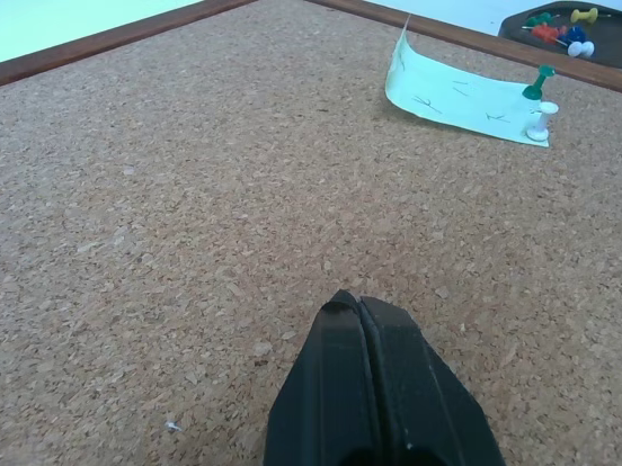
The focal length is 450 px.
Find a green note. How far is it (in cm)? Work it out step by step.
Position in the image: (463, 88)
Edges: (391, 63), (527, 126)
Size in pixels = sqrt((527 - 391)**2 + (126 - 63)**2) = 150 px
Real size ~ 6.4 cm
Distance = focal length * real size / size in pixels = 450 * 6.4 / 150 = 19.2 cm
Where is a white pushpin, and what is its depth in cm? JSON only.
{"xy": [540, 121], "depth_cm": 17.0}
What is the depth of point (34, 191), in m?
0.14
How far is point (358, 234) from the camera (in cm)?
12.9
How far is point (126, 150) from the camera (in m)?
0.16
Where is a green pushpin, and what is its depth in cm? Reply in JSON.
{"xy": [540, 79], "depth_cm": 18.3}
